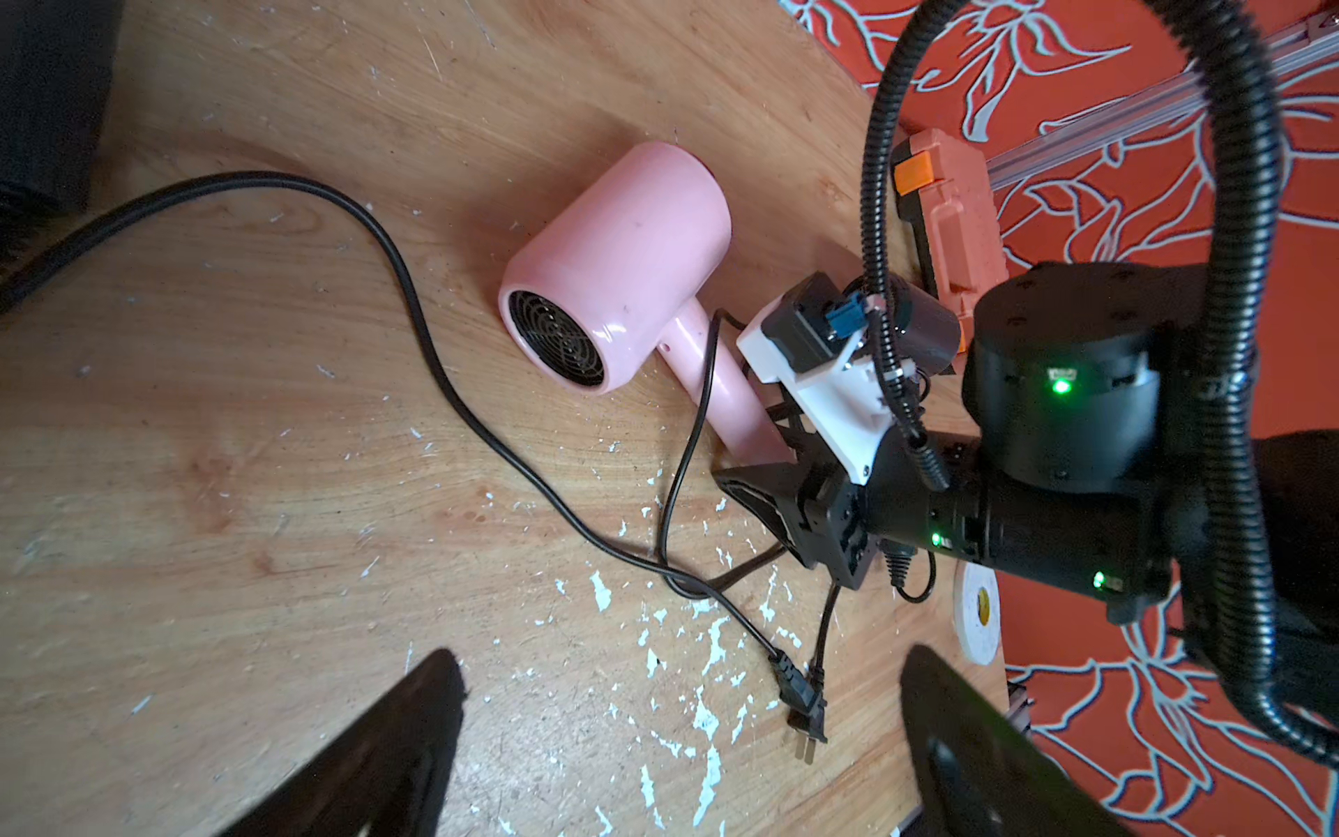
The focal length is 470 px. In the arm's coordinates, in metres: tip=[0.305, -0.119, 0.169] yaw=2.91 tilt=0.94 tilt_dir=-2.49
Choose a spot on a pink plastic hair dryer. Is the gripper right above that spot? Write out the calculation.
Pink plastic hair dryer: pixel (597, 298)
Where the gripper would land: (453, 585)
Gap right in the picture ≈ 0.028 m
Gap up in the picture ≈ 0.111 m
Picture right, in the arm's axes = (cos(yaw), sin(yaw)) = (cos(2.91), sin(2.91)) = (-0.973, 0.230)
Picture up, in the arm's axes = (-sin(yaw), cos(yaw)) = (-0.230, -0.973)
Move = gap right * picture right + gap up * picture up = 0.028 * (-0.973, 0.230) + 0.111 * (-0.230, -0.973) = (-0.053, -0.102) m
Goal = tip + move = (0.305, -0.119) + (-0.053, -0.102) = (0.252, -0.221) m
Distance to move = sqrt((-0.053)^2 + (-0.102)^2) = 0.115 m
Lined up (within 0.02 m)? 0.115 >= 0.02, so no
